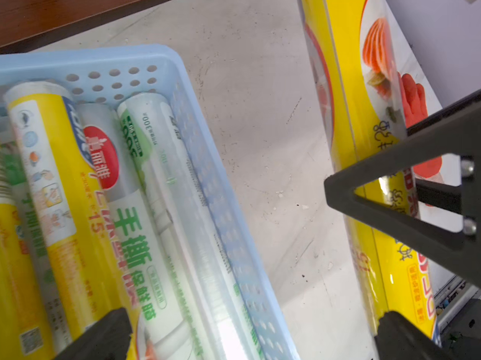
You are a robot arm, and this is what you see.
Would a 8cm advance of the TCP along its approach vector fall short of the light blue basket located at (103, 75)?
yes
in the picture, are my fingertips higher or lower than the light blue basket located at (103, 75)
lower
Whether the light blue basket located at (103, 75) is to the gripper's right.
no
